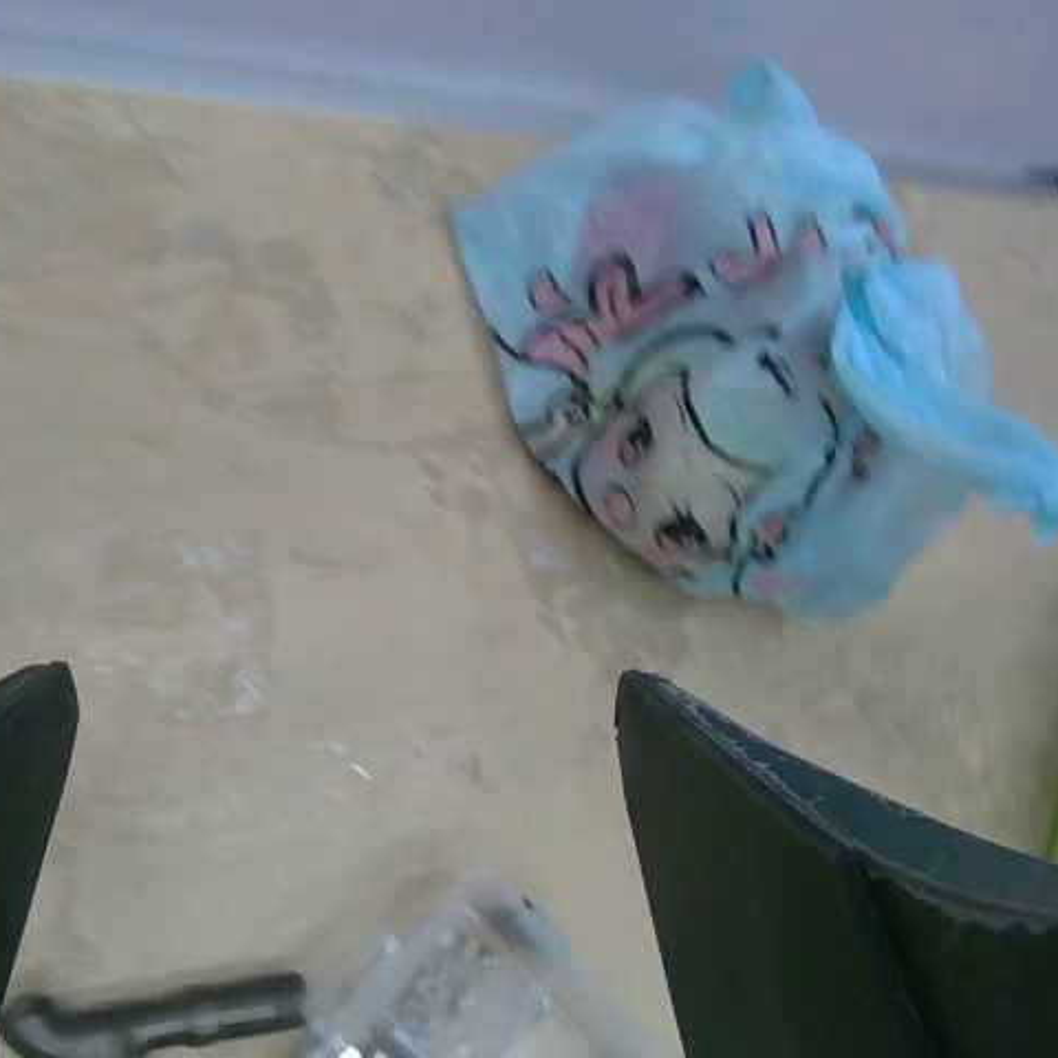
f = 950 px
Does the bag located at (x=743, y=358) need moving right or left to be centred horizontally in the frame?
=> left
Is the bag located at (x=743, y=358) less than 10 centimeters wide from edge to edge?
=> no
